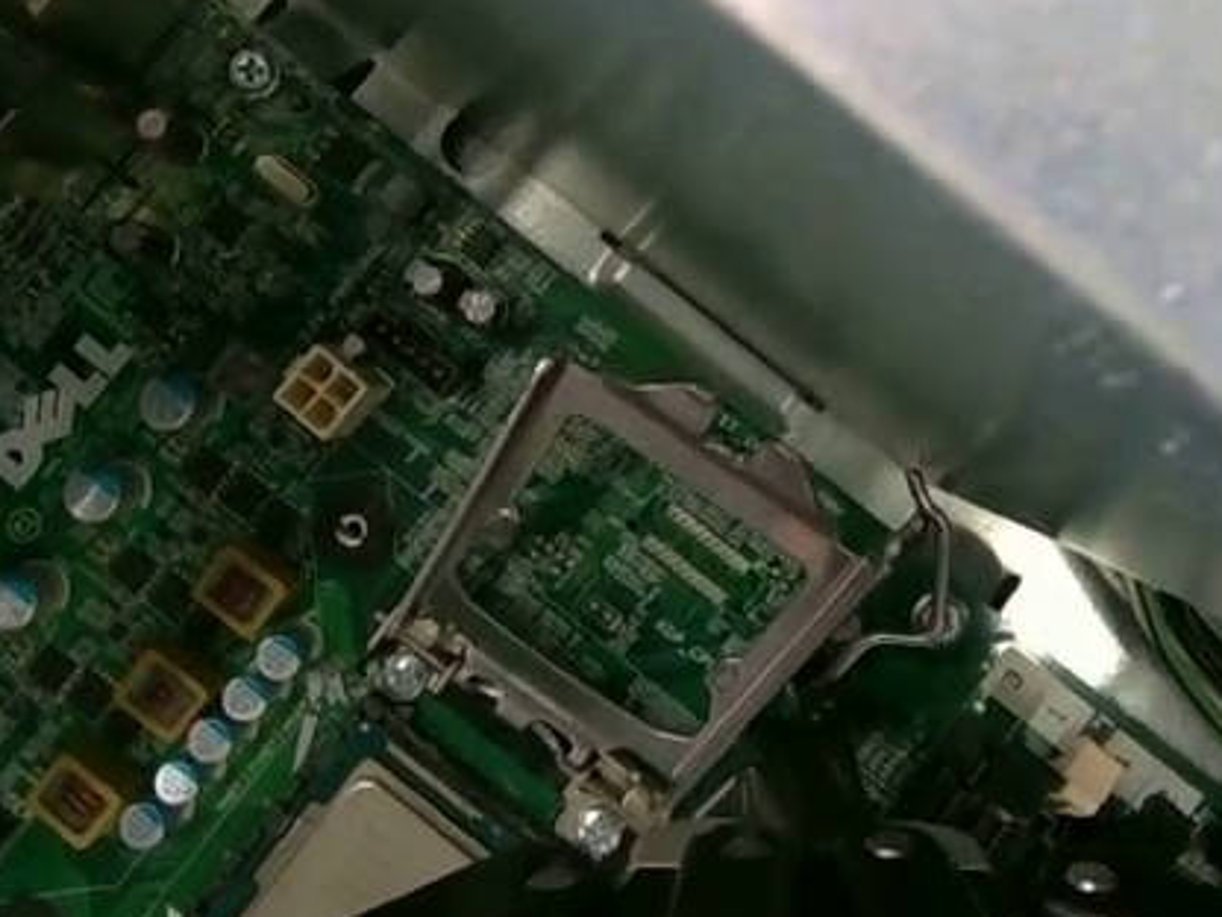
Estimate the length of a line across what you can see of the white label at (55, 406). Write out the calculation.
Actual size ≈ 2.4 cm
Edges: (0, 474), (104, 347)
Size in pixels = sqrt((104 - 0)^2 + (474 - 347)^2) = 164 px
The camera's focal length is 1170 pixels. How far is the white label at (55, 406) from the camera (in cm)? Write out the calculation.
Depth = focal length * actual size / size in pixels = 1170 * 2.4 / 164 = 17.1 cm
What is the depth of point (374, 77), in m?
0.185
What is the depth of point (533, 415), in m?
0.174
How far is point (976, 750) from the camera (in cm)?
17.2
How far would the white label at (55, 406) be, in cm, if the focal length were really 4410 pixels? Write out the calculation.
Depth = focal length * actual size / size in pixels = 4410 * 2.4 / 164 = 64.5 cm
